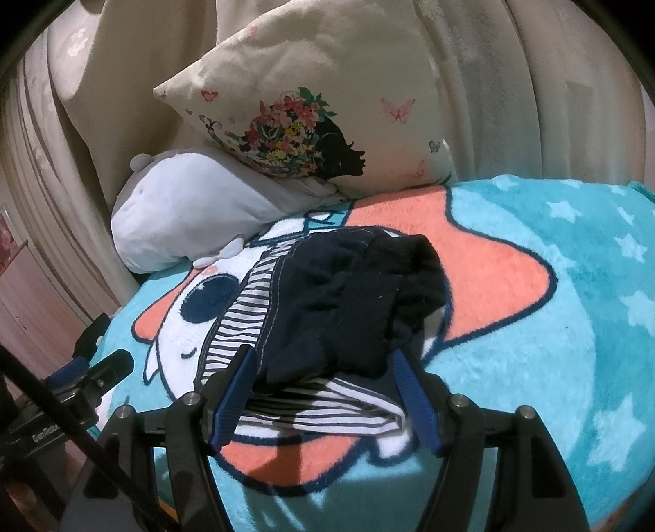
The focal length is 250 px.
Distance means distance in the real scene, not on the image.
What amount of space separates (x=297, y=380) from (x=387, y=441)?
6.3 centimetres

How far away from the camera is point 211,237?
35.5cm

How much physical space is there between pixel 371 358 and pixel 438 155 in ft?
0.974

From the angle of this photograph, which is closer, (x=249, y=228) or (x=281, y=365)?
(x=281, y=365)

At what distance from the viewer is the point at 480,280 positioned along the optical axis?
182 mm

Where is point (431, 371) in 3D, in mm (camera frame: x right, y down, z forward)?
(67, 56, 140)

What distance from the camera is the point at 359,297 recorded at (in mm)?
150

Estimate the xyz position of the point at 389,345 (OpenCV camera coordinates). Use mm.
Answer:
(38, 37, 139)

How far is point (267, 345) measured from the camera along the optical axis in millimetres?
150

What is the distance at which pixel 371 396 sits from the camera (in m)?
0.118

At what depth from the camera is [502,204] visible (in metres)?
0.238

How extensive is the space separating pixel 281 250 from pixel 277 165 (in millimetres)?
185

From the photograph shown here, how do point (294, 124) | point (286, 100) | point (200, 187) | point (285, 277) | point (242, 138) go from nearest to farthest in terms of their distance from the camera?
point (285, 277), point (286, 100), point (294, 124), point (242, 138), point (200, 187)

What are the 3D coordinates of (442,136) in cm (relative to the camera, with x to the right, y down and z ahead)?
(16.3, -20.1, 27.5)

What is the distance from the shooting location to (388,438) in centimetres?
11.9

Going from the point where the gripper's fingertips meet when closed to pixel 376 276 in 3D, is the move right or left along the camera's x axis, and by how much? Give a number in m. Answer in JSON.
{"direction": "right", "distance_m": 0.032}

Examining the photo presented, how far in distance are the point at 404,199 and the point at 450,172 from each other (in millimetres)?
100

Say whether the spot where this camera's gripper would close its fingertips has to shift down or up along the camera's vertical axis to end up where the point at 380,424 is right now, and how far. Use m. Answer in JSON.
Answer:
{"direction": "down", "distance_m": 0.043}

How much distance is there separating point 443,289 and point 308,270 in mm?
92

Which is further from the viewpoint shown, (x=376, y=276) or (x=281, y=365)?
(x=376, y=276)

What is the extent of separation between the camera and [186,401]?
2.71 inches

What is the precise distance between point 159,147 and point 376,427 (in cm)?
60.5

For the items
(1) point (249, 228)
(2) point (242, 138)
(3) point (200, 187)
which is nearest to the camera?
(2) point (242, 138)

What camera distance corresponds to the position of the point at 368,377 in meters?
0.125

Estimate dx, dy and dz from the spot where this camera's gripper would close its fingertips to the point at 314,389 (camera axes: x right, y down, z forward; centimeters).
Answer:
(-0.6, 2.5, 0.6)

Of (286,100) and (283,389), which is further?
(286,100)

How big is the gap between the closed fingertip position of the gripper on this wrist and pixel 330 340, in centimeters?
0.7
